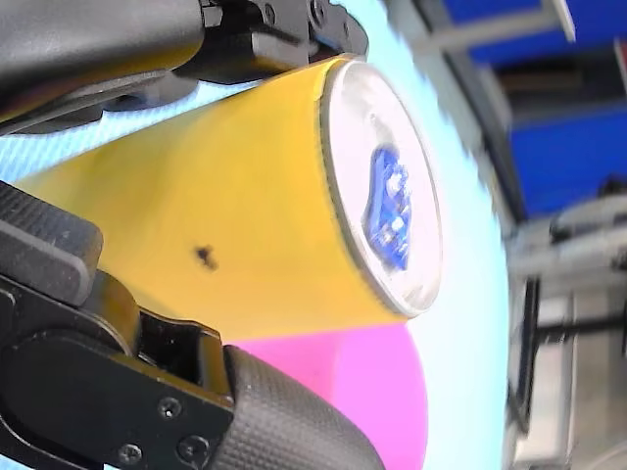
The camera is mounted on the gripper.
closest to cam between the surface at <463, 211> and the surface at <228, 116>?
It's the surface at <228, 116>.
Depth-wise, the surface at <348, 310> or the surface at <474, 257>: which comes first?
The surface at <348, 310> is the nearer one.
Depth difference? the surface at <586, 332> vs. the surface at <39, 160>.
Roughly 2431 millimeters farther from the camera.
How far off is the surface at <39, 160> from the surface at <586, 332>?
I'd say 2885 millimeters.
Determine the distance from the surface at <348, 310> to the surface at <474, 257>.
That's roughly 543 millimeters.
Measure how far the surface at <564, 334> and the surface at <228, 116> are from each other.
Roughly 2926 millimeters.
Find out if the surface at <564, 334> is farther than 1000 millimeters from the camera
yes
